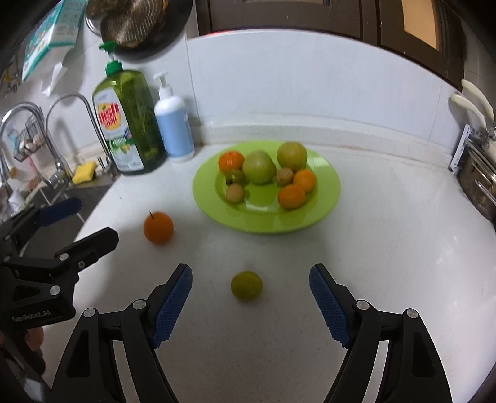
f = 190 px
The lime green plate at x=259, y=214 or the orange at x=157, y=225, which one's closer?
The orange
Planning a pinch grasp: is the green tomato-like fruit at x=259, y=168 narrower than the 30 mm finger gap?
No
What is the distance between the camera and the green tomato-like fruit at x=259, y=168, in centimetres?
26 cm
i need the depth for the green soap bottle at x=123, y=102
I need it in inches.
9 in
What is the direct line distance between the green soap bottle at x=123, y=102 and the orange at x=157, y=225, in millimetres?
233 mm
